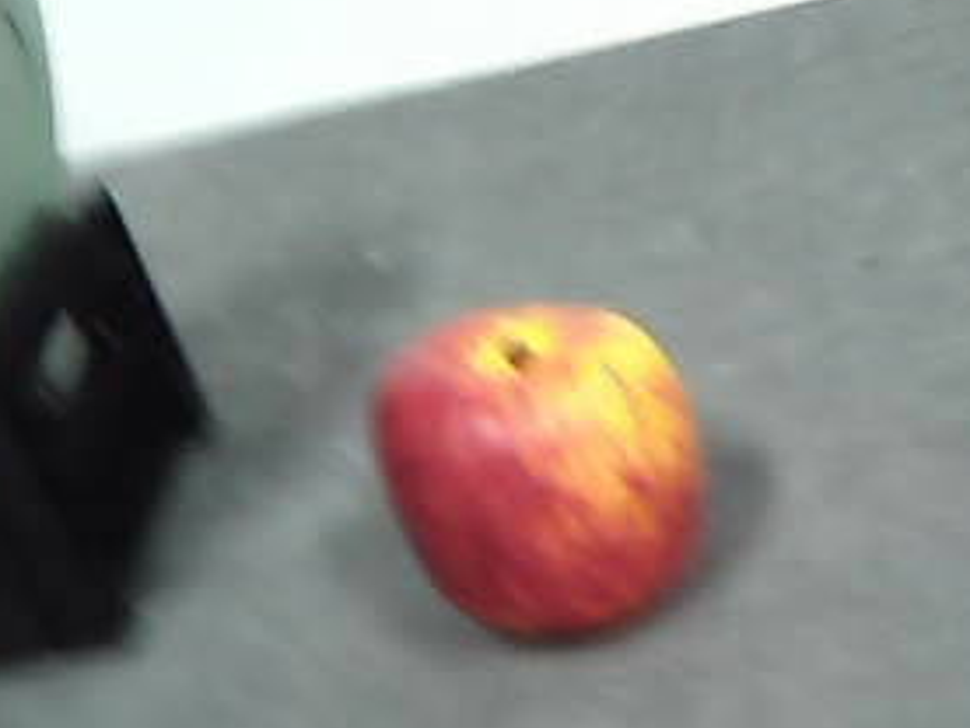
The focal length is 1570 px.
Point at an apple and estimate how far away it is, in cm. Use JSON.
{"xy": [530, 421], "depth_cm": 33.3}
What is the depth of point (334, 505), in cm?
44.3
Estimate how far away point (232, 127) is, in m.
0.74
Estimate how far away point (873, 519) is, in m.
0.38
